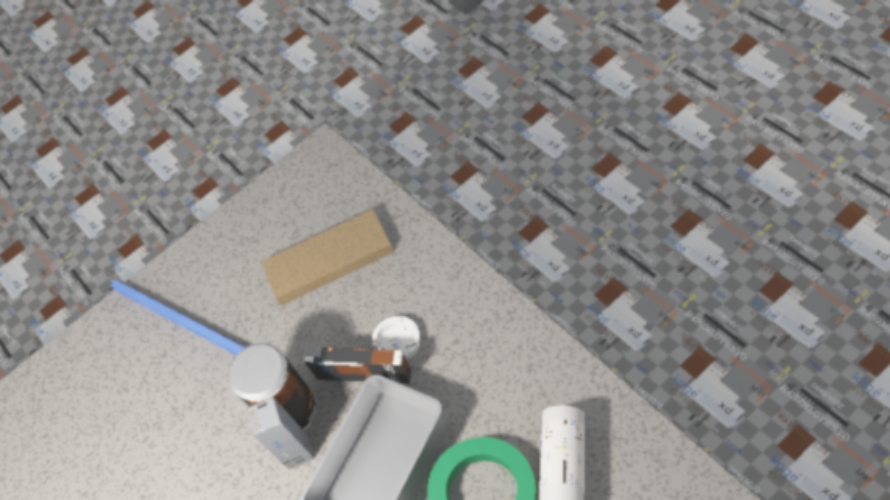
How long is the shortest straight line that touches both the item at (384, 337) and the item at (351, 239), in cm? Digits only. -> 9.3
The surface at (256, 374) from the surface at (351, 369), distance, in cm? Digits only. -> 12.4
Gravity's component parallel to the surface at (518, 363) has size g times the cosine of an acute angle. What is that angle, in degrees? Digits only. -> 90
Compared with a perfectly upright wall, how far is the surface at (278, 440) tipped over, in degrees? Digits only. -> 0
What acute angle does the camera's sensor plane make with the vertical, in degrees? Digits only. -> 57
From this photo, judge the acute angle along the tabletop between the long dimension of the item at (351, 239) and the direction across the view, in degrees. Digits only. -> 24
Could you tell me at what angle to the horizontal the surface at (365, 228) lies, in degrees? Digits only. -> 0
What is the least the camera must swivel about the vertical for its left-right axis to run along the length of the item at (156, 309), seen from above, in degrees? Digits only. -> 31
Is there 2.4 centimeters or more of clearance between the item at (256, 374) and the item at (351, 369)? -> no
